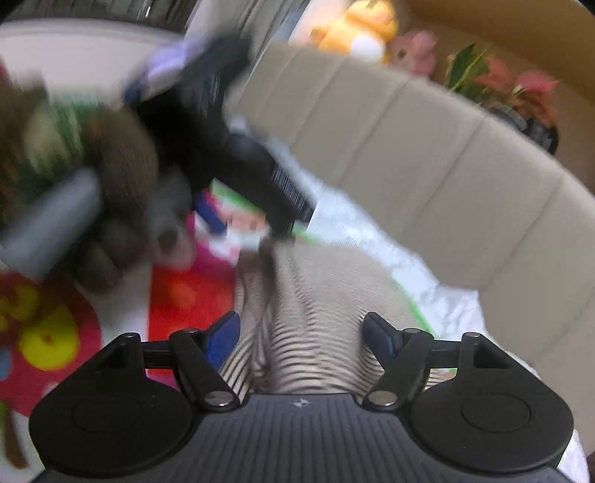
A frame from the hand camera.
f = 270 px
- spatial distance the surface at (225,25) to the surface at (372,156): 145.3 cm
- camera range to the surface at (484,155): 39.5 cm
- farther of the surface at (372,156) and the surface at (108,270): the surface at (372,156)
